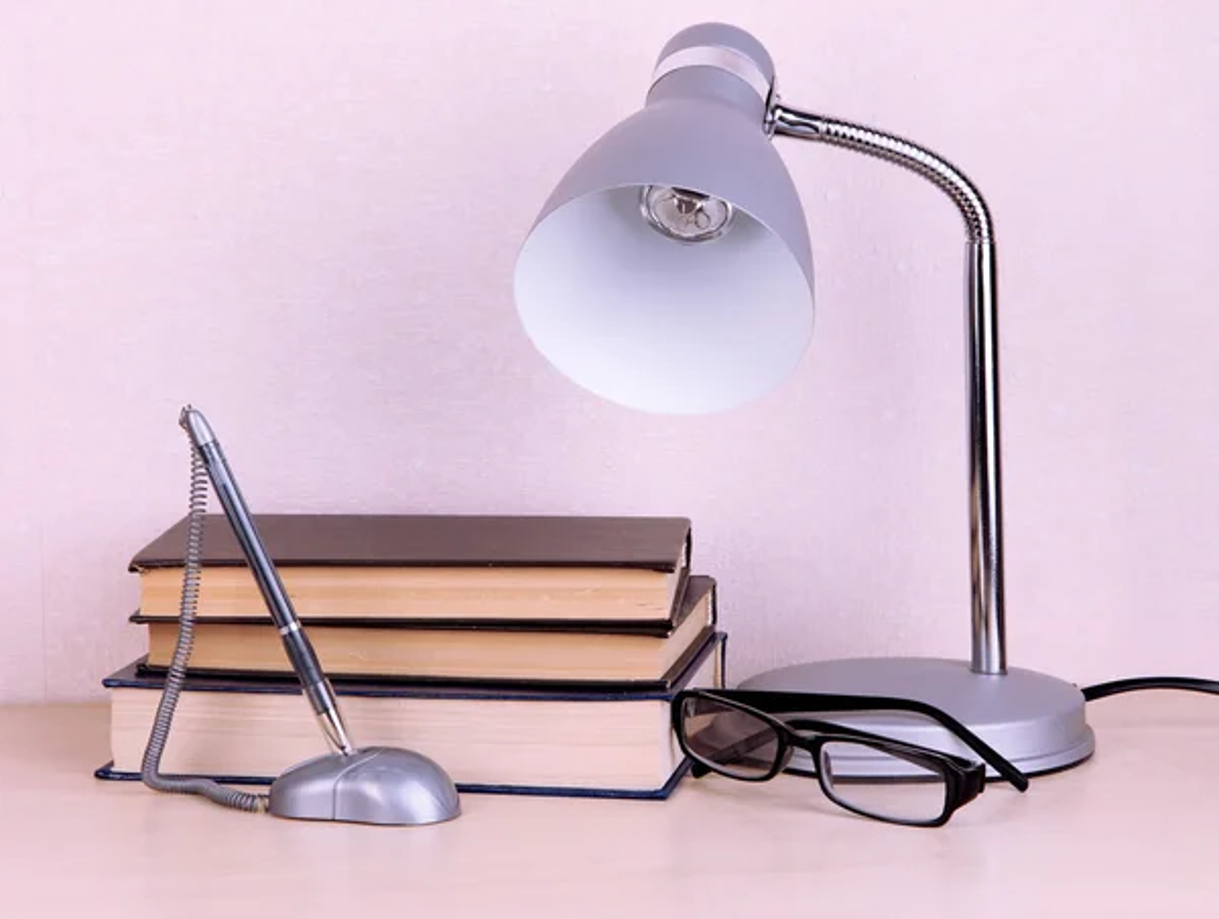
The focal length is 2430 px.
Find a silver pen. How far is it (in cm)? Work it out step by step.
Pixel: (269, 584)
Endpoints: (187, 405), (346, 755)
Span in pixels = sqrt((346 - 187)^2 + (755 - 405)^2) = 384 px
Physical span ≈ 15.0 cm
Distance = focal length * physical span / span in pixels = 2430 * 15.0 / 384 = 94.9 cm
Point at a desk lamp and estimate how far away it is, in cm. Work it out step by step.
Pixel: (740, 322)
Endpoints: (624, 120), (1045, 767)
Span in pixels = sqrt((1045 - 624)^2 + (767 - 120)^2) = 772 px
Physical span ≈ 30.7 cm
Distance = focal length * physical span / span in pixels = 2430 * 30.7 / 772 = 96.6 cm
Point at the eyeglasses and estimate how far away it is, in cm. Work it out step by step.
Pixel: (836, 751)
Endpoints: (673, 714), (1027, 787)
Span in pixels = sqrt((1027 - 673)^2 + (787 - 714)^2) = 361 px
Physical span ≈ 14.3 cm
Distance = focal length * physical span / span in pixels = 2430 * 14.3 / 361 = 96.3 cm
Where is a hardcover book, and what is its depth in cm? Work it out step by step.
Pixel: (425, 724)
Endpoints: (114, 724), (675, 743)
Span in pixels = sqrt((675 - 114)^2 + (743 - 724)^2) = 561 px
Physical span ≈ 22.4 cm
Distance = focal length * physical span / span in pixels = 2430 * 22.4 / 561 = 97.0 cm
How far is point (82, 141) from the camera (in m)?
1.16
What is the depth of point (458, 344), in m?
1.15
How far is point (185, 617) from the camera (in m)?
0.98
